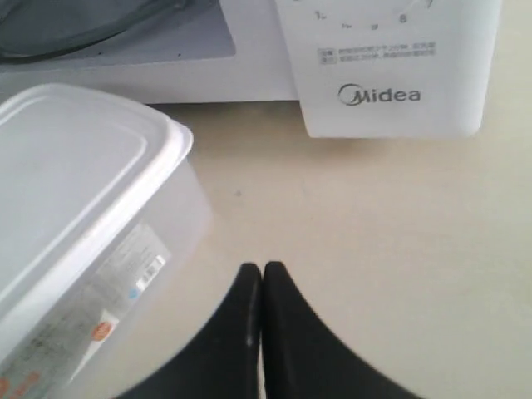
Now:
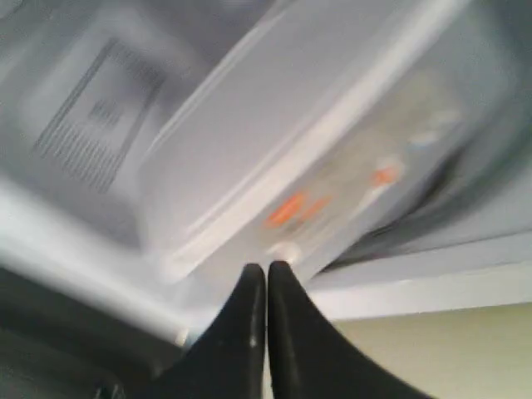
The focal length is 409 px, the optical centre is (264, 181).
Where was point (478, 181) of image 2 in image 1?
[142, 36]
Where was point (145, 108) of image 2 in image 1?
out of view
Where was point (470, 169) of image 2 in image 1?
[143, 29]
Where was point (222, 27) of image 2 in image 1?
out of view
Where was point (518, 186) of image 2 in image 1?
[154, 40]
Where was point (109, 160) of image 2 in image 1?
out of view
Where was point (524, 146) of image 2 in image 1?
[172, 22]
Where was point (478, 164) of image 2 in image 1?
[148, 27]
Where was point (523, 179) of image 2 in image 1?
[158, 37]
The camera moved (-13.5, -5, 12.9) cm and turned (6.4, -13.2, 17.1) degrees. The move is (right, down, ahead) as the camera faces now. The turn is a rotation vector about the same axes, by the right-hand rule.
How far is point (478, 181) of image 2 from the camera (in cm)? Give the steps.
Match in image 1: (142, 36)
Lens distortion: small
Corrected for the turn = (142, 36) rotated by (-6.4, 13.2, -17.1) degrees = (213, 116)
Parallax in x = 213 - 478 = -265 px
Pixels from centre = 213 - 264 = -51 px
Depth = (focal length * move right - pixels from centre * move ahead) / parallax = (409 * (-13.5) - (-51) * 12.9) / (-265) = (-5521.5 - (-657.9)) / (-265) = -4863.6 / (-265) = 18.4 cm
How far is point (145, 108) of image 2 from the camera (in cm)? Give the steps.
Match in image 1: out of view, so can't triangulate
Depth ≈ 34.5 cm
